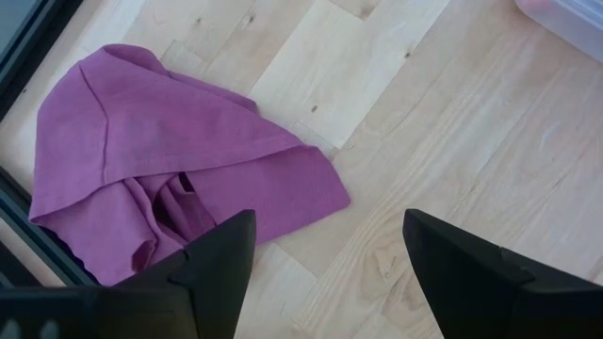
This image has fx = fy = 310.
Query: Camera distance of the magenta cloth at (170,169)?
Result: 235 millimeters
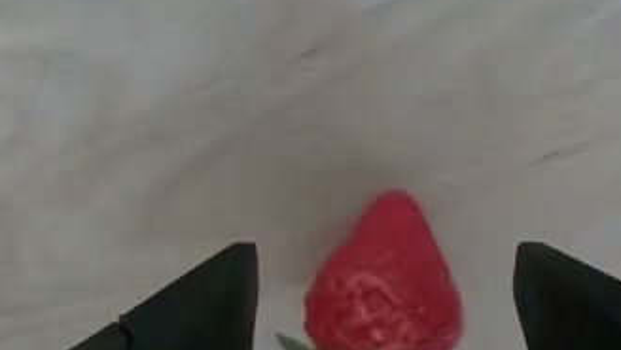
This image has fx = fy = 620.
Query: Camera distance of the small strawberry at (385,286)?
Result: 108 millimeters
